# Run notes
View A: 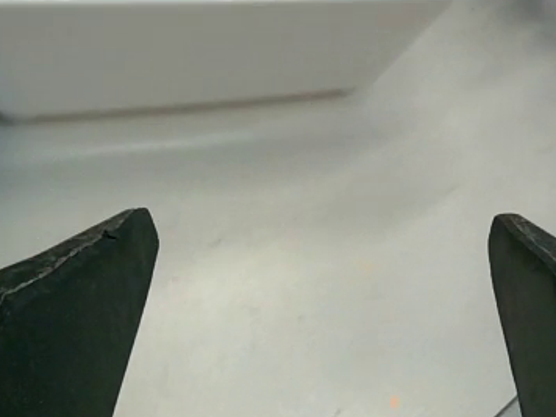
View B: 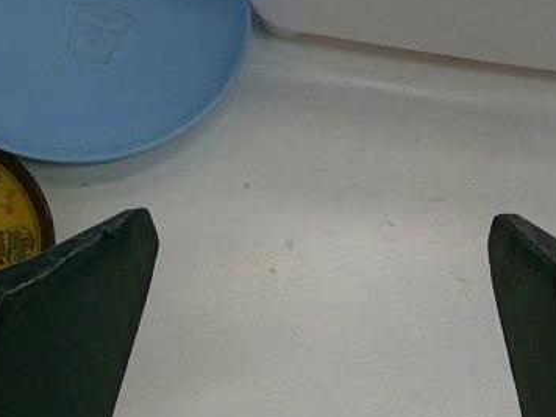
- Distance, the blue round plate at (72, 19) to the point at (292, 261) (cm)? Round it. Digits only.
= 21
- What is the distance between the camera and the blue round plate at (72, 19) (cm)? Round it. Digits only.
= 40
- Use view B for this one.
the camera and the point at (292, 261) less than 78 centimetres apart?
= Yes
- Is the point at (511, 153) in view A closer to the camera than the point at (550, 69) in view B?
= No
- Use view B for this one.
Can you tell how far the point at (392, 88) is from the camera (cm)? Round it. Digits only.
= 42
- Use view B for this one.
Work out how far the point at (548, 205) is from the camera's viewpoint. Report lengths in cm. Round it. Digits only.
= 41
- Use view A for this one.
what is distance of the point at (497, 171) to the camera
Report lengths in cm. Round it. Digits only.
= 52
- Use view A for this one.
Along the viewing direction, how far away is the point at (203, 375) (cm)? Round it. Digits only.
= 40
